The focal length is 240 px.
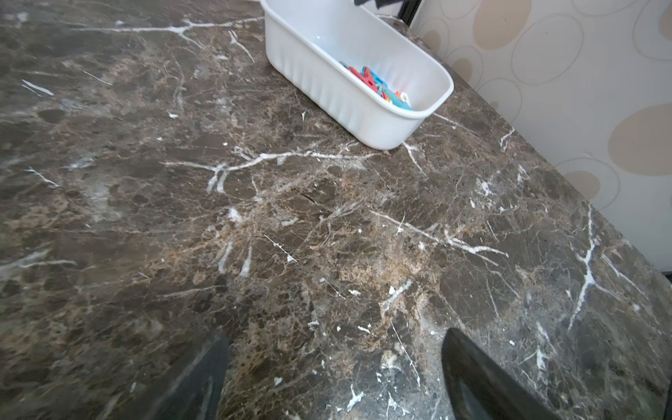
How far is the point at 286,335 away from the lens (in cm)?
16.8

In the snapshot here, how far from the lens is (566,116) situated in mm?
445

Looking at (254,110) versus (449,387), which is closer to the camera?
(449,387)

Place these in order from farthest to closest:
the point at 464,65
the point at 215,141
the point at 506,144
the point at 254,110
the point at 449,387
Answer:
the point at 464,65
the point at 506,144
the point at 254,110
the point at 215,141
the point at 449,387

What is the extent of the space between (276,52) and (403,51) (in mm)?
181

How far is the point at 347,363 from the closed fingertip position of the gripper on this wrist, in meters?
0.093

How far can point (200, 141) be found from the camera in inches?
8.94

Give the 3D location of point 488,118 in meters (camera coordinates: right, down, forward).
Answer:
(0.291, -0.158, 0.441)

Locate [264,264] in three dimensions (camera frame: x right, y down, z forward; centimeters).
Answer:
(-5.4, 4.1, 18.8)

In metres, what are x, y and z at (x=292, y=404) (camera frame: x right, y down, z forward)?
(-0.026, 0.117, 0.150)

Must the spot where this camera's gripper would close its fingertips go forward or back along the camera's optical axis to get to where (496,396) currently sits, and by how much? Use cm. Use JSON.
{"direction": "back", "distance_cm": 3.1}

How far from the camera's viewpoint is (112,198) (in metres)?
0.179

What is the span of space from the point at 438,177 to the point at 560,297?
0.185 metres

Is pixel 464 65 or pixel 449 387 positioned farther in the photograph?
pixel 464 65

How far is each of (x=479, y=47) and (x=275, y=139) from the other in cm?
54.4

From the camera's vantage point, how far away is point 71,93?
0.212m

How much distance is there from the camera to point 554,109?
0.456 metres

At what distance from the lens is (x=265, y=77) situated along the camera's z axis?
30.6cm

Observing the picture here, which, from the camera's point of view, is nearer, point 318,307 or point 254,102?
point 318,307

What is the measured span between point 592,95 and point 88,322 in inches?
27.76

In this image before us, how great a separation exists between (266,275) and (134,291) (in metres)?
0.083

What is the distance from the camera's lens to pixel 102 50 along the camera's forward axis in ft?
0.812

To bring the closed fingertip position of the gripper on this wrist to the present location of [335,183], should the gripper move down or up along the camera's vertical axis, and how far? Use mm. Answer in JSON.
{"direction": "up", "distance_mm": 75}

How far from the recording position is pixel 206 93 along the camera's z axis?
0.856 feet

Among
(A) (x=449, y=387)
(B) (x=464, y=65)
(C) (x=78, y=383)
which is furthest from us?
(B) (x=464, y=65)

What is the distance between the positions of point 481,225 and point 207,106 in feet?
1.118

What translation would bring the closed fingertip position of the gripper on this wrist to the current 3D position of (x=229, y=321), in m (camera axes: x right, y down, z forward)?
(-0.071, 0.022, 0.066)
